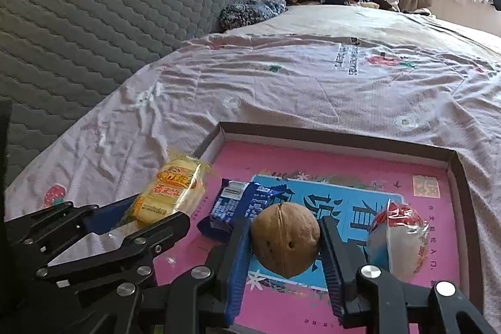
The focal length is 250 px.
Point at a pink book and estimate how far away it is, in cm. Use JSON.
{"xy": [444, 245], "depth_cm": 19.8}
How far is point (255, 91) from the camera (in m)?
0.43
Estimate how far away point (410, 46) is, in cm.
59.8
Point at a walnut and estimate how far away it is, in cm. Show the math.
Pixel: (285, 240)
Edges: (251, 235), (318, 244)
Span in the image = sqrt((318 - 251)**2 + (244 - 235)**2) = 68 px
Real span ~ 3.0 cm
Distance from the camera = focal length * real span / span in the image = 250 * 3.0 / 68 = 11.0 cm
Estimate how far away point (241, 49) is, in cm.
63.0
